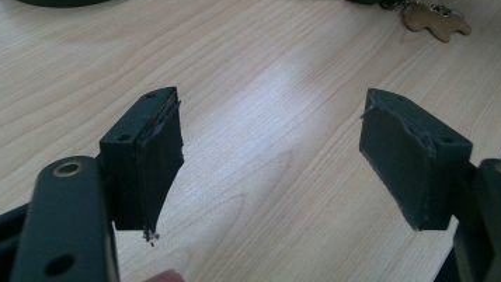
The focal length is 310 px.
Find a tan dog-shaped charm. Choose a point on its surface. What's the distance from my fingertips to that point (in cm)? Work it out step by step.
Where the fingertips would meet: pixel (279, 119), depth ~ 11.2 cm
Tan dog-shaped charm: pixel (435, 18), depth ~ 26.2 cm
Ahead = object depth - fingertip depth = 26.2 - 11.2 = 15.0 cm
Right of the fingertips ~ 14.8 cm
Down from the fingertips ~ -8.4 cm
Distance = sqrt(ahead**2 + right**2 + down**2) = sqrt(15.0**2 + 14.8**2 + (-8.4)**2) = 22.7 cm
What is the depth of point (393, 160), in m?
0.09
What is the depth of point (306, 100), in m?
0.21
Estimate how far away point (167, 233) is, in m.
0.16
